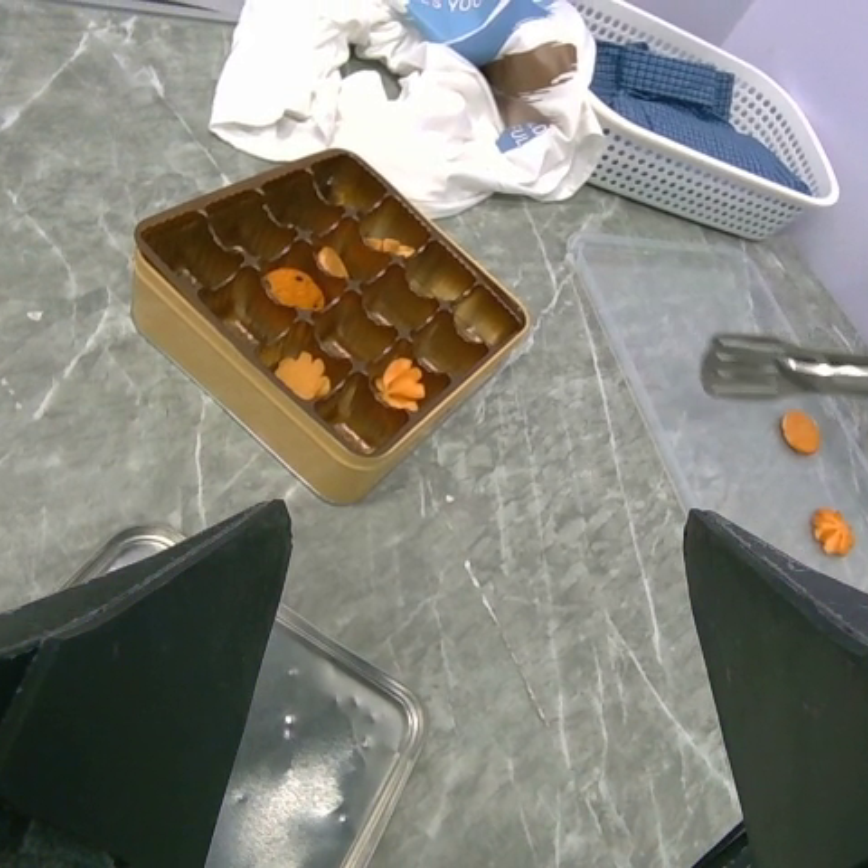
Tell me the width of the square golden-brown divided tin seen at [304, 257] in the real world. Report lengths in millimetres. 183 millimetres
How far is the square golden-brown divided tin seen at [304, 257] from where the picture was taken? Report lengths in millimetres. 439 millimetres
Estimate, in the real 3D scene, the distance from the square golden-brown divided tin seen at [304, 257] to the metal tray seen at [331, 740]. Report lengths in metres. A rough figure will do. 0.28 metres
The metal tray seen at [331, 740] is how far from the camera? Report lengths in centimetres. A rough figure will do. 35 centimetres
